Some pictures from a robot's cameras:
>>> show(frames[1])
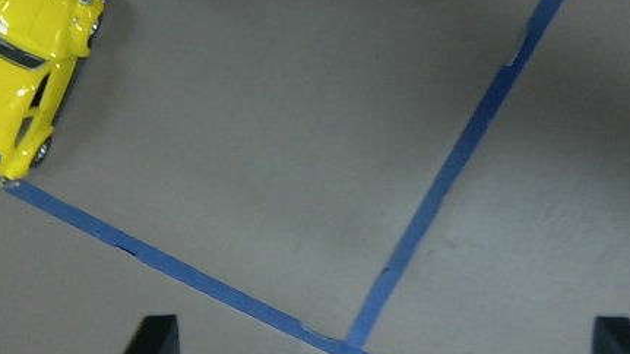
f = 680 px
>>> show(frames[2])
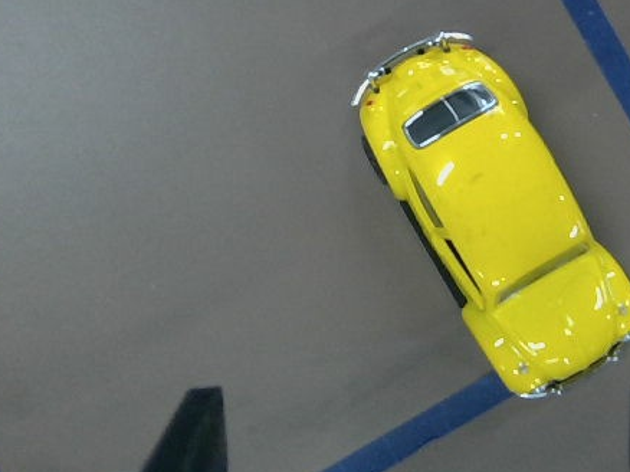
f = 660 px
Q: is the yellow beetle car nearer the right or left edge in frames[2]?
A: right
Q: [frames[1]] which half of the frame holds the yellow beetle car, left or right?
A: left
